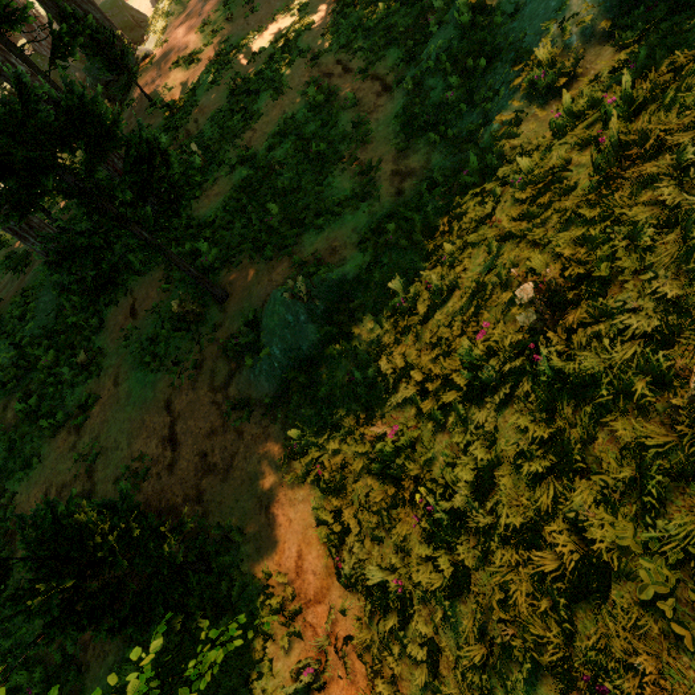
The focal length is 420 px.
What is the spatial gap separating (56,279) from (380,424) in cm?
686

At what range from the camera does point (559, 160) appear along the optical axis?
4.97m

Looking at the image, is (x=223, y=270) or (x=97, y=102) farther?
(x=223, y=270)

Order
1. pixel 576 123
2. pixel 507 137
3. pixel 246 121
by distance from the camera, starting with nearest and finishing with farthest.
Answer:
pixel 576 123
pixel 507 137
pixel 246 121

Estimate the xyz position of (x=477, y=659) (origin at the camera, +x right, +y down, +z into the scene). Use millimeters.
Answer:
(1108, 2658, 3577)

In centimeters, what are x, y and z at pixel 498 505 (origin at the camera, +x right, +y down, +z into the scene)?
(138, 144, 383)

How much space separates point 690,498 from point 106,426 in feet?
33.3

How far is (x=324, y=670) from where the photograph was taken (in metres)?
5.42

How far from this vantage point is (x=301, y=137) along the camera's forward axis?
37.3 feet

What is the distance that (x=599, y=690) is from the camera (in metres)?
2.34

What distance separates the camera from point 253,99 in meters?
13.7

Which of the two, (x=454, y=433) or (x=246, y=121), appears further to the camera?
(x=246, y=121)

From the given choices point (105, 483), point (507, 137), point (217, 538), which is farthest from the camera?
point (105, 483)

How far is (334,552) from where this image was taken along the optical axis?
5.89 m

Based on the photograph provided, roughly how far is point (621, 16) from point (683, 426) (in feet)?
20.2

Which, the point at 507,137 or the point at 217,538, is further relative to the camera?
the point at 217,538

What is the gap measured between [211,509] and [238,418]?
159 cm

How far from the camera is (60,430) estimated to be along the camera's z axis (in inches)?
394

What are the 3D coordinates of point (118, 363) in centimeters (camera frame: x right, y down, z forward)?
(-544, 38, 1031)

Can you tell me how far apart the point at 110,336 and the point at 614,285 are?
11143 mm

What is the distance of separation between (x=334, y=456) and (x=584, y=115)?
5.77 m

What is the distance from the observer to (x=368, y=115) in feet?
33.7

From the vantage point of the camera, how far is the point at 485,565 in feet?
12.8
